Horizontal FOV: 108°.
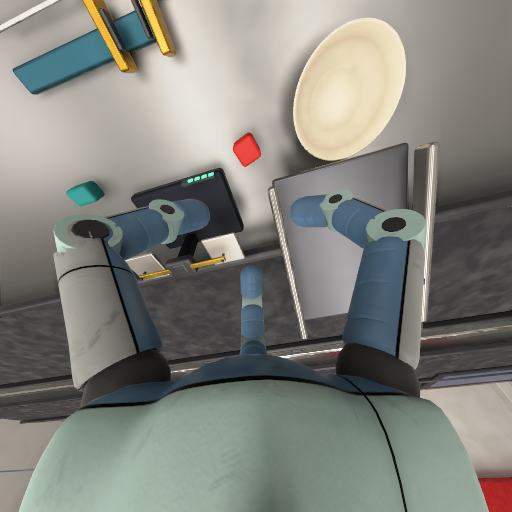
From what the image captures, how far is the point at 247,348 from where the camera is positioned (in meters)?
0.122

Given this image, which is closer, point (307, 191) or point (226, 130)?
point (307, 191)

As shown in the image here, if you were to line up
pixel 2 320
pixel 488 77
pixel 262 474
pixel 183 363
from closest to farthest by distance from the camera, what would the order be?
pixel 262 474 → pixel 488 77 → pixel 2 320 → pixel 183 363

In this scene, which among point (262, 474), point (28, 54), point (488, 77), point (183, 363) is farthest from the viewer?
point (183, 363)

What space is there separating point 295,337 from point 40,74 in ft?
2.707

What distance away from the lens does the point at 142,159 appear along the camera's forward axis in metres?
0.313

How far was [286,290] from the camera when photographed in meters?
0.497

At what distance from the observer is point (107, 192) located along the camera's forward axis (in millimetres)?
349

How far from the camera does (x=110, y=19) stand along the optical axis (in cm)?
19.4

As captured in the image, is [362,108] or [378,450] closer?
[378,450]

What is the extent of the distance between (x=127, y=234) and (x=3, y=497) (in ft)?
24.446

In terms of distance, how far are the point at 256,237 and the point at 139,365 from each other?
1.295 ft

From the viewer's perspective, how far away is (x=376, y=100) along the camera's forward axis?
0.259 metres

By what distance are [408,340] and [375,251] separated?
3.0 centimetres

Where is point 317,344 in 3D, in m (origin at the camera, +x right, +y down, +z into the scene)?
(0.236, 0.340, 0.712)

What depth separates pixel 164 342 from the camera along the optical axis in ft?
2.252

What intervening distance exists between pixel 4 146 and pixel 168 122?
0.268 m

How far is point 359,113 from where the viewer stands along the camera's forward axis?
0.899 ft

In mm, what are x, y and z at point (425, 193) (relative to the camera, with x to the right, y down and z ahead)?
(194, -72, 212)

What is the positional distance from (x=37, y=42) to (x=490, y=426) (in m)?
6.825

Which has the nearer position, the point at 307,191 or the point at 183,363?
the point at 307,191

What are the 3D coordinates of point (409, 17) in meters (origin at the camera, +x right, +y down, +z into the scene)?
(0.183, -0.284, 0.220)

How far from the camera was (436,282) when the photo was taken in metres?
0.497
